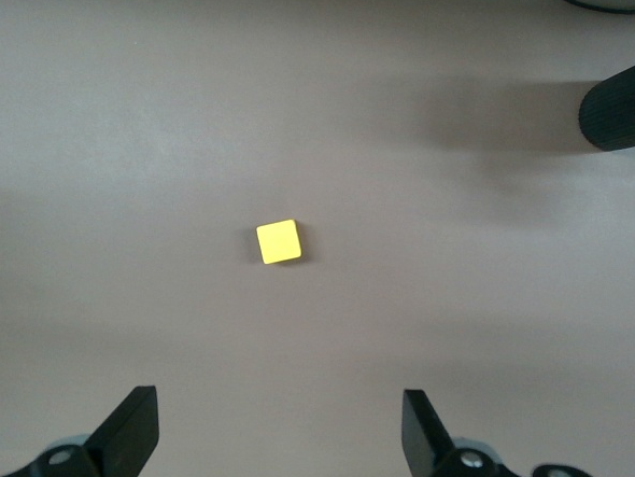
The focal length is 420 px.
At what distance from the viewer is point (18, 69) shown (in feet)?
1.899

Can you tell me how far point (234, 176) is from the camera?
0.585 m

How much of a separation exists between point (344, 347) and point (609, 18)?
0.572 metres

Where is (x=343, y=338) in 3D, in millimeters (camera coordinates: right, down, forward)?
(38, 144, 598)

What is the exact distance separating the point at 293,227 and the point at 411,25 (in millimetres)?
319

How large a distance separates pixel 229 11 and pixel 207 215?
0.924 ft

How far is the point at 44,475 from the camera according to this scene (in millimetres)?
102

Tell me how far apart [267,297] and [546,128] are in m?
0.453

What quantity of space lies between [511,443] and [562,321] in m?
0.194

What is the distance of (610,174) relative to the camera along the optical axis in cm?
57.9

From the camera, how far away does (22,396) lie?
60.9 centimetres

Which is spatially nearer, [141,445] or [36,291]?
[141,445]

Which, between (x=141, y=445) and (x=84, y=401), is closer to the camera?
(x=141, y=445)

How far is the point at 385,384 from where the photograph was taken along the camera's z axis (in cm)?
60.1

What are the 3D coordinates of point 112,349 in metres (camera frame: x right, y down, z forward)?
(-0.303, 0.164, 0.603)

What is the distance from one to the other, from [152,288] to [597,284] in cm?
63.6

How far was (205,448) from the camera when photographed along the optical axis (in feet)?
2.004

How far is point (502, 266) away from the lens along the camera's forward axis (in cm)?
58.9

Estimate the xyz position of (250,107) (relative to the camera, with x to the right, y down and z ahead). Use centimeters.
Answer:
(-9.3, -18.2, 57.9)

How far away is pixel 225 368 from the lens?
1.977ft

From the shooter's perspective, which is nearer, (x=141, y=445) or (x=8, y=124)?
(x=141, y=445)
